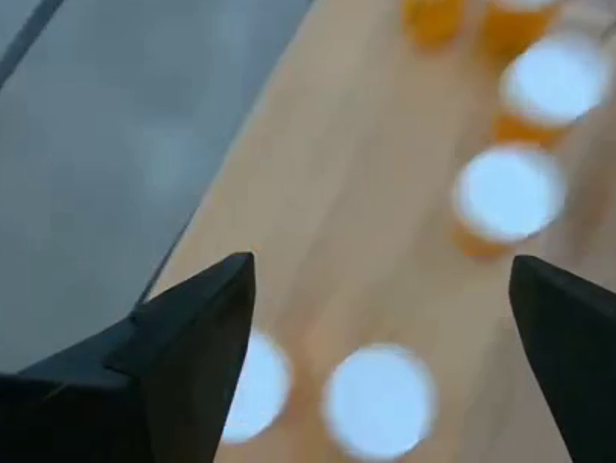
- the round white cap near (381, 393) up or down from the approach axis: down
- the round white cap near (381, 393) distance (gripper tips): 127 millimetres
